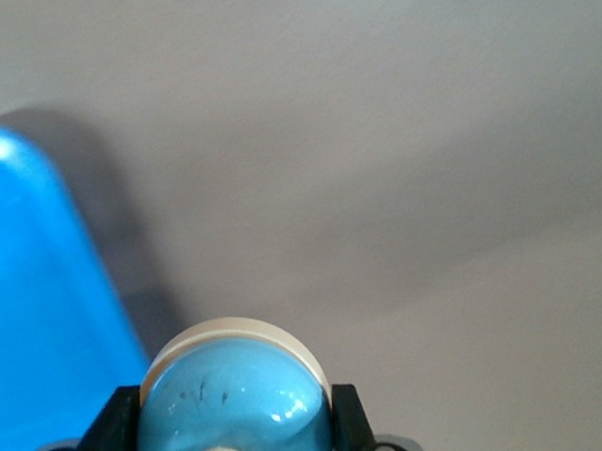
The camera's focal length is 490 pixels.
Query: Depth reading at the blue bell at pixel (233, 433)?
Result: 12.7 centimeters
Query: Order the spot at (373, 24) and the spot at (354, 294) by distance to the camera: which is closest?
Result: The spot at (373, 24)
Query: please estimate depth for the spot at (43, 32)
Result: 21.6 centimeters
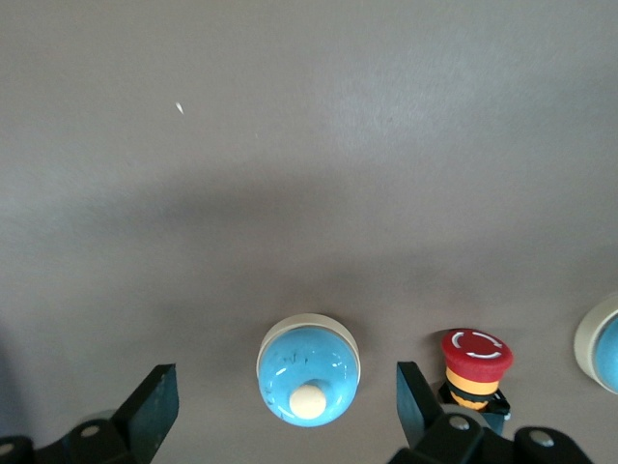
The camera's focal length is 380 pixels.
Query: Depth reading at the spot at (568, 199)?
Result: 21.7 centimeters
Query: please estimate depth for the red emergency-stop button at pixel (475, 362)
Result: 20.3 centimeters
